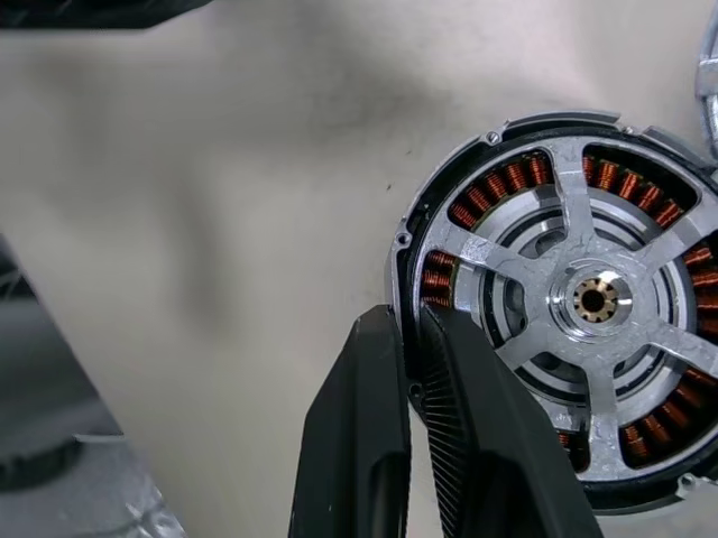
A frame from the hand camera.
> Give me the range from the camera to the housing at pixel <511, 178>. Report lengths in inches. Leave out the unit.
3.9
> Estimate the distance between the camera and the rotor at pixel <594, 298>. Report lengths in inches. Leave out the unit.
3.5
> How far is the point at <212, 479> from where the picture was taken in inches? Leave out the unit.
4.7
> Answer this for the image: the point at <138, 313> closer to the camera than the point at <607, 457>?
Nope
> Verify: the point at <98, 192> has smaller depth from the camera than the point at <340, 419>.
Nope
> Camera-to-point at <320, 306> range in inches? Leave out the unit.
5.1
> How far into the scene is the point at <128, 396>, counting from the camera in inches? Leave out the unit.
5.1
